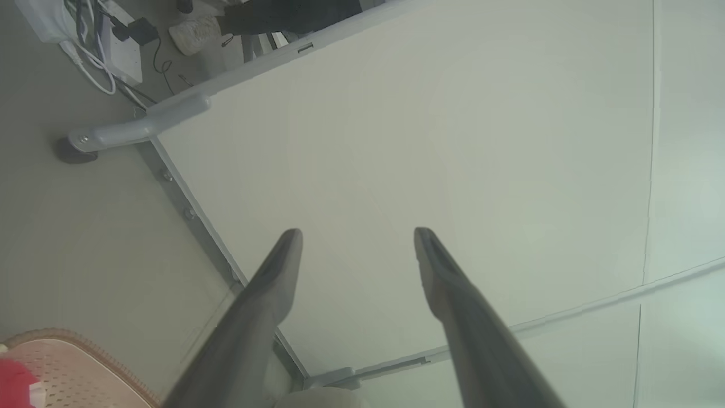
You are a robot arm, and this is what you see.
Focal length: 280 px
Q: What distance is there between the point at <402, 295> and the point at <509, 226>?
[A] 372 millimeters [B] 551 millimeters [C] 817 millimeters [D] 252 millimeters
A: [A] 372 millimeters
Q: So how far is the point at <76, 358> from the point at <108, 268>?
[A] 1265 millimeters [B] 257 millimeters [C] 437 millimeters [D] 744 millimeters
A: [B] 257 millimeters
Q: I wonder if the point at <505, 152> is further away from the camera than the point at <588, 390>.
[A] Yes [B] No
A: [B] No
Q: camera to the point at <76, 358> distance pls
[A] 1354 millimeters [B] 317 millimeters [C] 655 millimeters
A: [B] 317 millimeters
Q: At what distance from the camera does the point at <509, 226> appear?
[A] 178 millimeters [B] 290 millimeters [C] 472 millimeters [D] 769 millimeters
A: [D] 769 millimeters
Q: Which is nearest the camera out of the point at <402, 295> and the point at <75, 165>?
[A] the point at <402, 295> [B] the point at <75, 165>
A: [B] the point at <75, 165>
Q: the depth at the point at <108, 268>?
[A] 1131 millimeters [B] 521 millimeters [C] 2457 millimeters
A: [B] 521 millimeters
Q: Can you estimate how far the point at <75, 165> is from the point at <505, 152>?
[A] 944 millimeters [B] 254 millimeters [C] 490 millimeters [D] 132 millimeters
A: [A] 944 millimeters
